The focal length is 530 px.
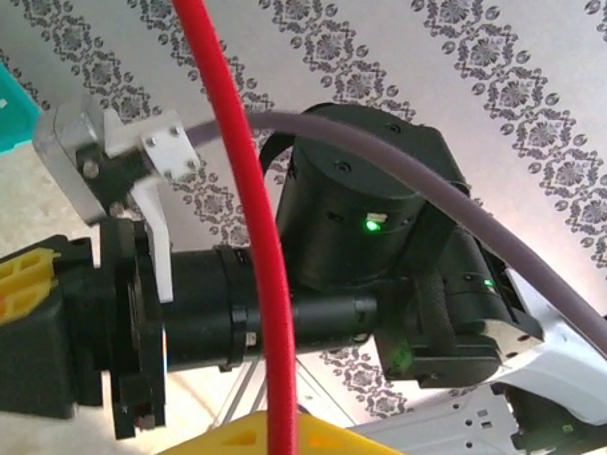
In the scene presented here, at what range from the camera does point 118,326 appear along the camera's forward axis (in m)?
0.211

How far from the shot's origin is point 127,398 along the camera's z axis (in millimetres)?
201

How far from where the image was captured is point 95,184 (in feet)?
0.615

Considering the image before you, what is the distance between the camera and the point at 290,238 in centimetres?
21.8

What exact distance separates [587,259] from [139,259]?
62.9 cm

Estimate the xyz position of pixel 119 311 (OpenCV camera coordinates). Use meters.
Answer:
(-0.076, 0.035, 0.212)

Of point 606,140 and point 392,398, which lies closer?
point 606,140

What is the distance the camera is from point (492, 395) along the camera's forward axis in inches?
18.02

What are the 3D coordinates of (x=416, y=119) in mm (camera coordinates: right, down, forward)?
(138, -132, 657)

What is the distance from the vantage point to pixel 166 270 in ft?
0.707

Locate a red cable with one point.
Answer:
[246, 190]

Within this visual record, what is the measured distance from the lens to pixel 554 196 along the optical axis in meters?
0.658

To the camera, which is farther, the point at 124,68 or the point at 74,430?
the point at 124,68

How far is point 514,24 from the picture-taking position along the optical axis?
0.594 meters

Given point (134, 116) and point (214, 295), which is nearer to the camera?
point (214, 295)

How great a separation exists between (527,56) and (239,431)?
62.5cm

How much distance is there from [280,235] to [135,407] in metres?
0.093

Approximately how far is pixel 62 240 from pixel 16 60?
0.635 m
